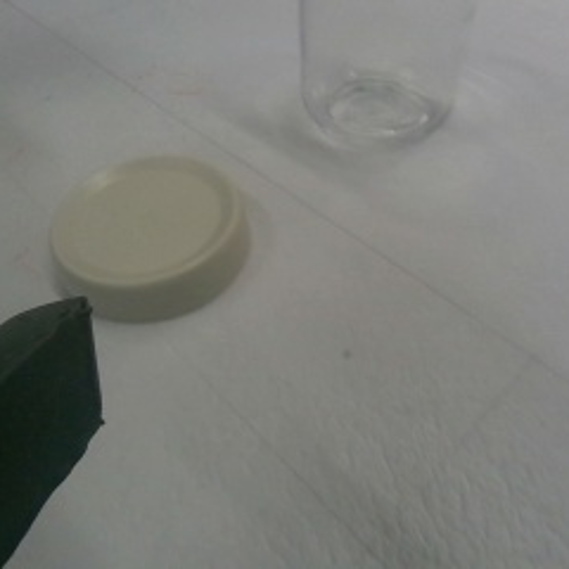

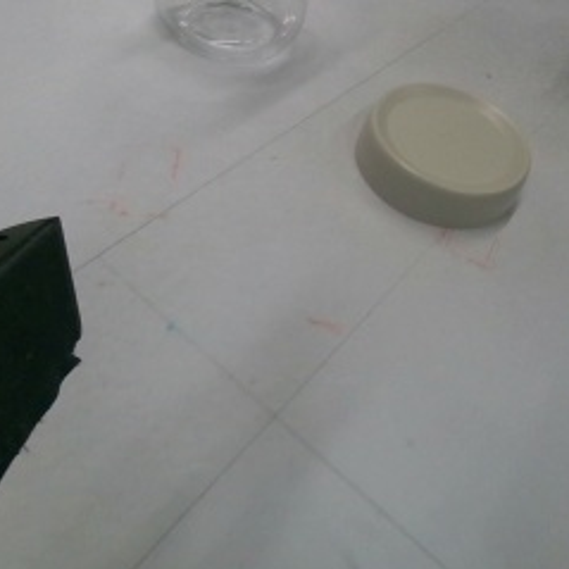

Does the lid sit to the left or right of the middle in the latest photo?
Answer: right
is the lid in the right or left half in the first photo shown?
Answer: left
